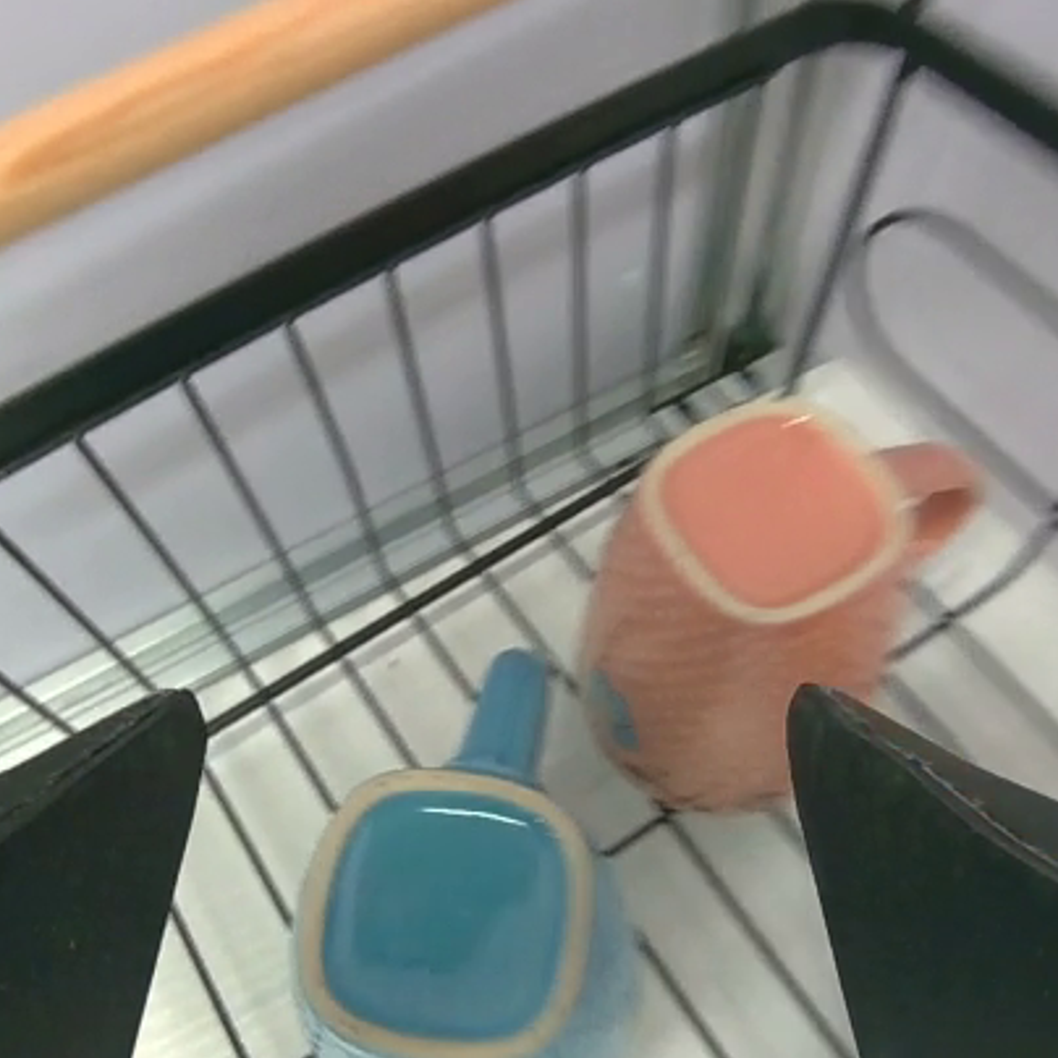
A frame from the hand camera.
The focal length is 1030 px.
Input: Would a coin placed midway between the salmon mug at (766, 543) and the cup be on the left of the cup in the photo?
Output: no
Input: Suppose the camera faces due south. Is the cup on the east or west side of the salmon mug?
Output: east
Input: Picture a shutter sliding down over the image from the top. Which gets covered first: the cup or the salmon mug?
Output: the salmon mug
